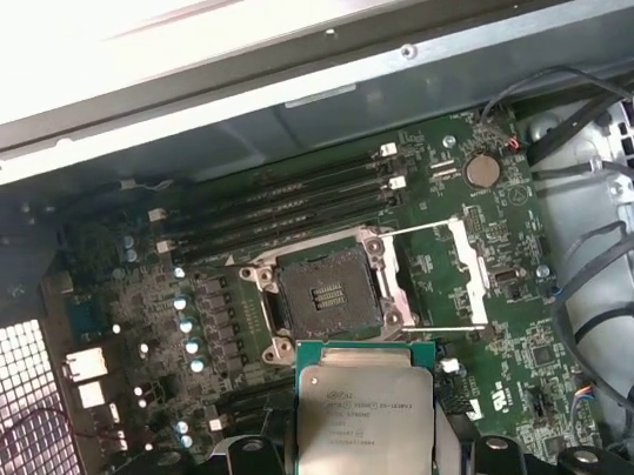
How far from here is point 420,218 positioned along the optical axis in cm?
29.4

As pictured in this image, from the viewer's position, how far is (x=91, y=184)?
0.802 ft

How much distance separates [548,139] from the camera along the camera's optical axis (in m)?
0.294

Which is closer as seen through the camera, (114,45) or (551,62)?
(551,62)

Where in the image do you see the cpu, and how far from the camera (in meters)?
[365, 420], 0.144 meters

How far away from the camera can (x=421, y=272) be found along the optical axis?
29.5cm

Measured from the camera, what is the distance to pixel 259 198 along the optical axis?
30.2 cm

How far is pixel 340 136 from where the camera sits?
286 mm

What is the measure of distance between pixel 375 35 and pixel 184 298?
214mm

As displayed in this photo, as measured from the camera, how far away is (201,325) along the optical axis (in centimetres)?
30.8

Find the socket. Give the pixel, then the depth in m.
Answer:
(325,294), 0.298 m

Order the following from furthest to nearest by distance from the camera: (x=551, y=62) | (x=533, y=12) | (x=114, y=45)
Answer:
(x=114, y=45) > (x=551, y=62) > (x=533, y=12)

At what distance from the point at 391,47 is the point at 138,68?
0.247m

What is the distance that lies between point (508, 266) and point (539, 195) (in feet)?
0.179

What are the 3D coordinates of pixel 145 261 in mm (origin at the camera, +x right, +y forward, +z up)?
(-112, 310, -16)

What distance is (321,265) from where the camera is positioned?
298 mm

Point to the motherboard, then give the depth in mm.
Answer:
[492,345], 293 mm

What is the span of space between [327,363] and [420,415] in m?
0.033

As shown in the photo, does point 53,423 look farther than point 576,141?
No

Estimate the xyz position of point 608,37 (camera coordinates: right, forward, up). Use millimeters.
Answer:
(140, 213, 96)
